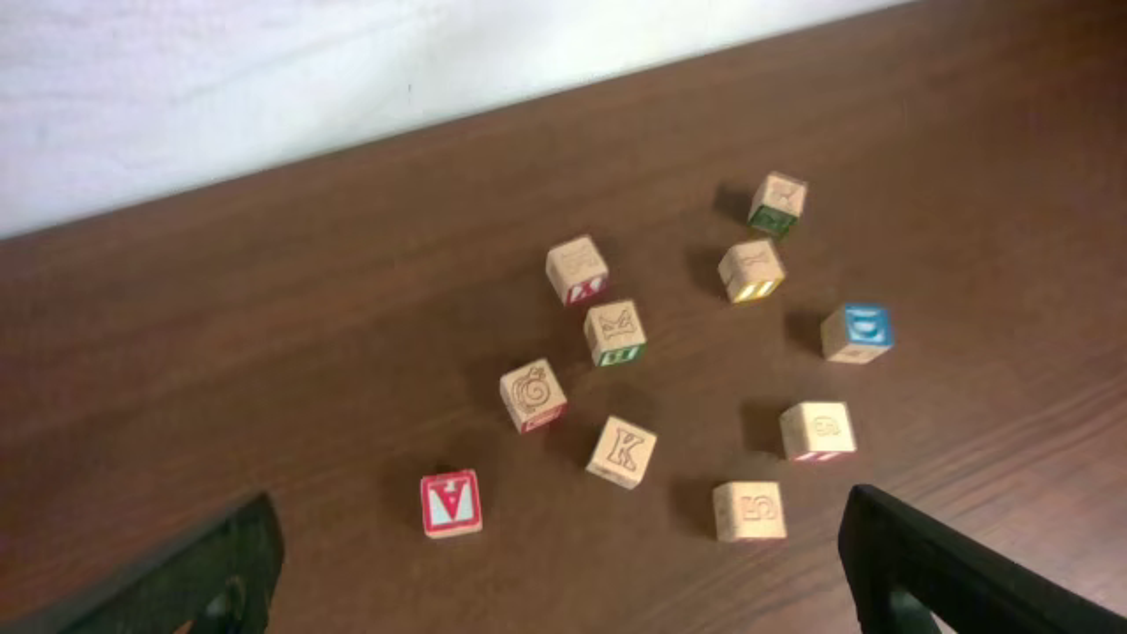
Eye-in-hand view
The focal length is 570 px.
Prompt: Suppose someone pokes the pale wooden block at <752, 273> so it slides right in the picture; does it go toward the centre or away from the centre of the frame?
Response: away from the centre

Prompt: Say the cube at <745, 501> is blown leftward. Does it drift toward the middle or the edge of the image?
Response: the middle

